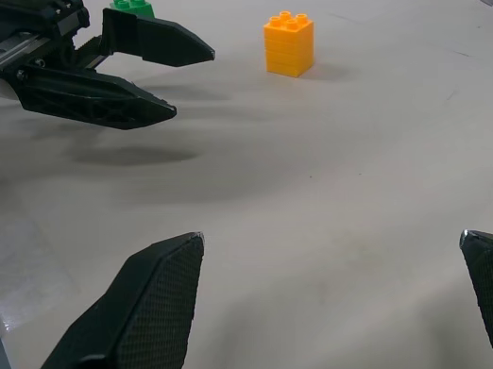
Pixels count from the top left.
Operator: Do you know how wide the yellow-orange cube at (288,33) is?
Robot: 3.8 centimeters
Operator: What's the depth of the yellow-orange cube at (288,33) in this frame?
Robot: 27.6 centimeters
